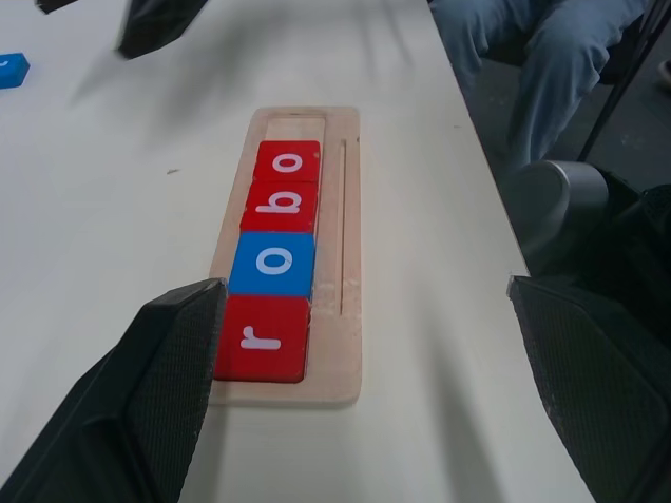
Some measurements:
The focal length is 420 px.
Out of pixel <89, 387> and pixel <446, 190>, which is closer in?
pixel <89, 387>
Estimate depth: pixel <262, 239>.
approx. 0.161 metres
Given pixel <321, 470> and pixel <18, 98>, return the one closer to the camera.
pixel <321, 470>
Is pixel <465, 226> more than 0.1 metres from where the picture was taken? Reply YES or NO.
YES
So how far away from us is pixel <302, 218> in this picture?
approx. 0.168 metres
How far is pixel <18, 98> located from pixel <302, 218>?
approx. 0.207 metres
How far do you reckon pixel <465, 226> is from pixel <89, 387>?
approx. 0.156 metres
